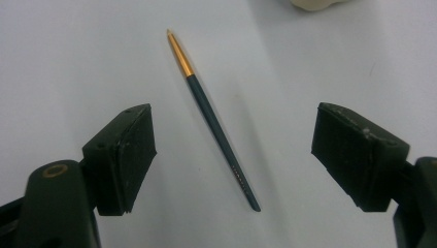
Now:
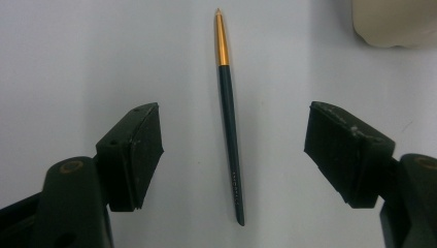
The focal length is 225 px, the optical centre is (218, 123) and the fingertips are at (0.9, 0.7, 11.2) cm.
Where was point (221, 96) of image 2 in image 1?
[197, 104]
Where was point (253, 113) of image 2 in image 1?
[231, 107]
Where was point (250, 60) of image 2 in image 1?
[212, 62]
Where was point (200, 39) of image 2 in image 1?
[161, 61]
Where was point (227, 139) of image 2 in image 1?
[217, 139]
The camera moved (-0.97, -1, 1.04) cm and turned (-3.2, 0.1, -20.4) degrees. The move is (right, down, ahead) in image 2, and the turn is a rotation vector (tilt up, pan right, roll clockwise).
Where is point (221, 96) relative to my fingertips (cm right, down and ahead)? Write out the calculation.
In image 1: (197, 104)
Lens distortion: small
With the camera's turn undone = (197, 104) rotated by (3.2, -0.1, 20.4) degrees = (207, 85)
Parallax in x = 207 − 221 = -14 px
Pixels from centre = 207 − 218 = -11 px
Depth = (focal length × move right − pixels from centre × move ahead) / parallax = (225 × (-0.97) − (-11) × 1.04) / (-14) = (-218.25 − (-11.44)) / (-14) = -206.81 / (-14) = 14.8 cm
Right of the camera = (x − centre x) × depth / focal length = (221 − 218) × 14.8 / 225 = 0.2 cm
Down from the camera = (y − centre y) × depth / focal length = (96 − 123) × 14.8 / 225 = -1.8 cm
Offset = (right, down, depth) − fingertips = (0.2, -1.8, 14.8) − (0.9, 0.7, 11.2) = (-0.7, -2.5, 3.6) cm
Between the fingers? no
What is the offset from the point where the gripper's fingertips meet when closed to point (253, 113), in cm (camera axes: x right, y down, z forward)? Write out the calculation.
In image 1: (231, 107)
Lens distortion: small
With the camera's turn undone = (231, 107) rotated by (3.2, -0.1, 20.4) degrees = (238, 100)
Parallax in x = 238 − 253 = -15 px
Pixels from centre = 238 − 218 = 20 px
Depth = (focal length × move right − pixels from centre × move ahead) / parallax = (225 × (-0.97) − 20 × 1.04) / (-15) = (-218.25 − 20.8) / (-15) = -239.05 / (-15) = 15.9 cm
Right of the camera = (x − centre x) × depth / focal length = (253 − 218) × 15.9 / 225 = 2.5 cm
Down from the camera = (y − centre y) × depth / focal length = (113 − 123) × 15.9 / 225 = -0.7 cm
Offset = (right, down, depth) − fingertips = (2.5, -0.7, 15.9) − (0.9, 0.7, 11.2) = (1.6, -1.4, 4.7) cm
Between the fingers? no
